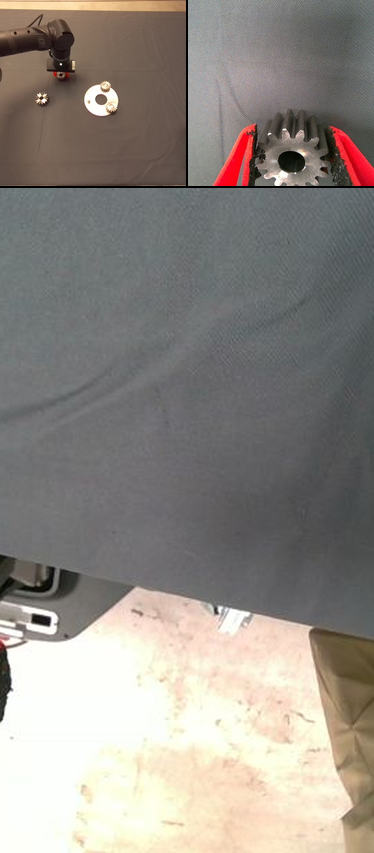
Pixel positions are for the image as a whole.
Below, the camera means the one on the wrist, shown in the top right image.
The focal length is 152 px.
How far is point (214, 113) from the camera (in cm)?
11.3
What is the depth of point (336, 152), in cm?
7.3
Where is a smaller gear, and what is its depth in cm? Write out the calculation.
Location: (293, 155)
Edge pixels: (259, 147), (327, 147)
Size in the image = 327 − 259 = 68 px
Actual size ≈ 3.6 cm
Distance = focal length × actual size ÷ size in the image = 152 × 3.6 ÷ 68 = 8.0 cm
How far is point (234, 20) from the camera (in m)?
0.089
